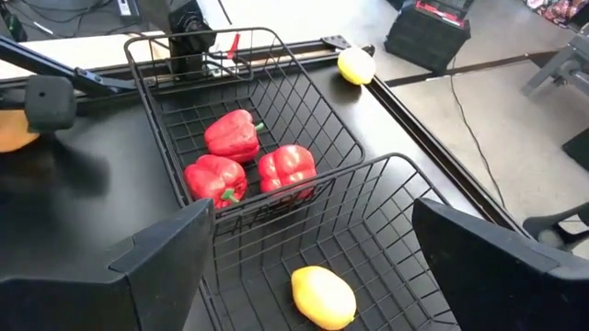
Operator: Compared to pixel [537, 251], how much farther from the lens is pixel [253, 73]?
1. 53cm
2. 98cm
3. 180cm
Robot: 1. 53cm
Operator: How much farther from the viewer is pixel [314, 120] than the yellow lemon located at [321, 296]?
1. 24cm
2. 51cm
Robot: 1. 24cm
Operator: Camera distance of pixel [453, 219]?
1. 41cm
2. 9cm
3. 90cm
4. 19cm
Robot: 2. 9cm
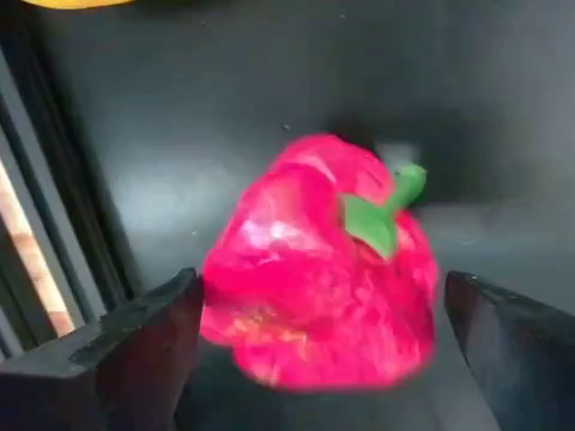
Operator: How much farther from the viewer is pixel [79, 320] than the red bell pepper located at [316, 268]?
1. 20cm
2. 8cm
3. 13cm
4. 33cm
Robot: 2. 8cm
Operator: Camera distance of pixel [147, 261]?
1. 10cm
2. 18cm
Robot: 2. 18cm
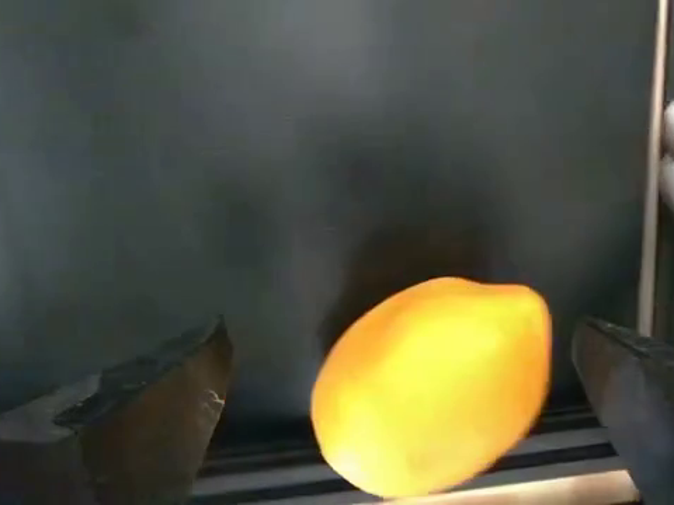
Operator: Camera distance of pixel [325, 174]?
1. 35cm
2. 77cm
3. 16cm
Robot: 3. 16cm
